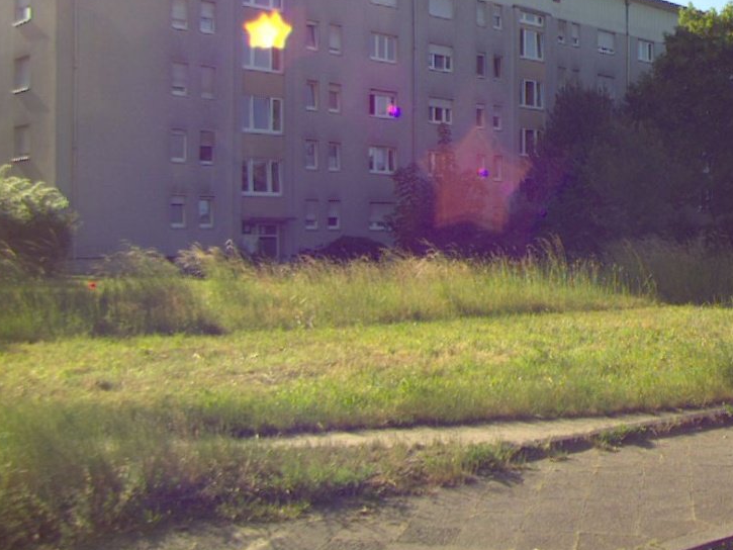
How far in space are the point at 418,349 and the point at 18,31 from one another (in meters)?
37.1

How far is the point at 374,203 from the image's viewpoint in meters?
49.4

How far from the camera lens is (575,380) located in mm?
8362

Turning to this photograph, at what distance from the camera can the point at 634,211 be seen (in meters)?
32.6

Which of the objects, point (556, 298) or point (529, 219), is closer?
point (556, 298)

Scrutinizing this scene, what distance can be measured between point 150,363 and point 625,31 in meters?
55.0

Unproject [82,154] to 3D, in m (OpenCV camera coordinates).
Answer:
(-10.52, -4.48, 41.26)

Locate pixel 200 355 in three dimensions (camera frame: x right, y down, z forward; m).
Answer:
(-1.57, 0.76, 10.53)

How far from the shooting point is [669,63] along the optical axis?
156ft

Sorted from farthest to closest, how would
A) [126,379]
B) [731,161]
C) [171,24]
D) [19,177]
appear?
[731,161] → [171,24] → [19,177] → [126,379]

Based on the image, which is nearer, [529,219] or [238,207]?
[529,219]

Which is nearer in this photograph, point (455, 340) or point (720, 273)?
point (455, 340)

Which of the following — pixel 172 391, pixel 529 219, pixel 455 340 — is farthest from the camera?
pixel 529 219

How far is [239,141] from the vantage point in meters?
44.8

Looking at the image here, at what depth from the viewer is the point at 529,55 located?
5491cm

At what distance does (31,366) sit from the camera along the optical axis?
963cm

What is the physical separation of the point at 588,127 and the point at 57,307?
28.6 metres

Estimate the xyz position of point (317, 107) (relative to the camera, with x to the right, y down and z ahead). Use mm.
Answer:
(-2076, -7397, 47228)

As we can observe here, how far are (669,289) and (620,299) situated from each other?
2219 millimetres

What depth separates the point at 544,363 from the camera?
9.08 m

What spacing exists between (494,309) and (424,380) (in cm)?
777

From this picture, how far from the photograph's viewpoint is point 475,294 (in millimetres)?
16415

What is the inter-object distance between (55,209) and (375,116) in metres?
17.1
